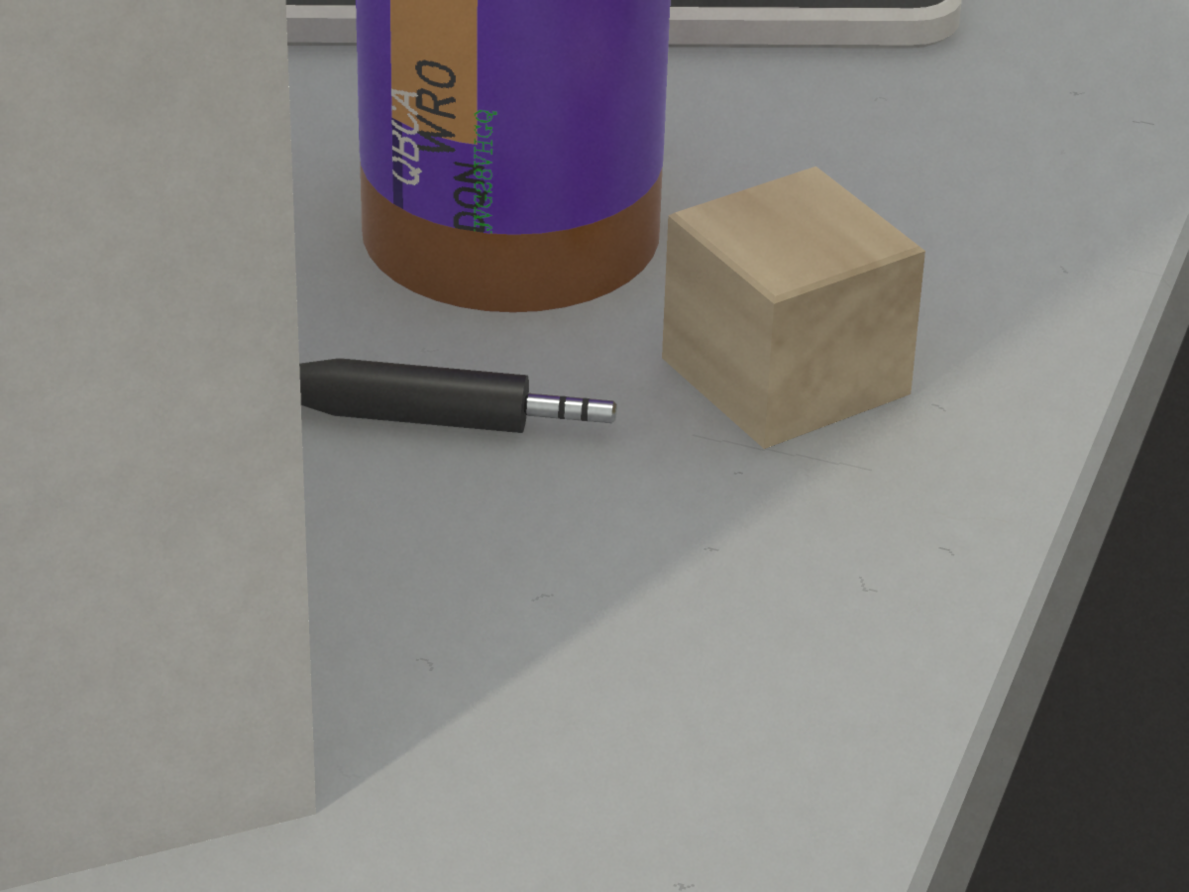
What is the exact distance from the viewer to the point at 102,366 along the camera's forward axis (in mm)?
371

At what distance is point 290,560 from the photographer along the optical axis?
39.8 cm

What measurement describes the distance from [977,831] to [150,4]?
0.587ft

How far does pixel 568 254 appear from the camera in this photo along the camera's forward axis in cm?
51.5

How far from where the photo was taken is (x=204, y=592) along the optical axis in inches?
15.58

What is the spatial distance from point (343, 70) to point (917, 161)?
0.105m

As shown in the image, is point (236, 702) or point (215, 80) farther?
point (236, 702)

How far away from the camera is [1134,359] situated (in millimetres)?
515

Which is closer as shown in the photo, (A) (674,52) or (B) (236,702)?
(B) (236,702)

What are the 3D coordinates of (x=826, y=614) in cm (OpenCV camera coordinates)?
(3.3, 2.4, 46.0)

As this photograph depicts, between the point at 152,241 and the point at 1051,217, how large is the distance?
223 millimetres

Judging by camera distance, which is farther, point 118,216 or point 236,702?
point 236,702

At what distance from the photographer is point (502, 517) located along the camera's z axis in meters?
0.476

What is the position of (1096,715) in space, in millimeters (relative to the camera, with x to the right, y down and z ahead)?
(222, 119, 1425)

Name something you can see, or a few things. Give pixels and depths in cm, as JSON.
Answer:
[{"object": "cube", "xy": [791, 305], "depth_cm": 47.7}]

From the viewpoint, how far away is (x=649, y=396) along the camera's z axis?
0.502m

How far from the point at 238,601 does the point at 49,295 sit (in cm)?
5.4

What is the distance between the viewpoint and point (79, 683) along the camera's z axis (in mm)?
397
